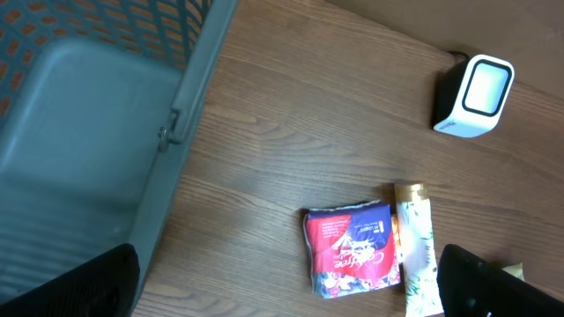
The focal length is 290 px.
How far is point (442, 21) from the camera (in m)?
0.495
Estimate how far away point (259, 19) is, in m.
0.493
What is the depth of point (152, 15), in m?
0.313
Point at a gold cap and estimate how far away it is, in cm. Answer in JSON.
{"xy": [410, 192], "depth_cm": 44.0}
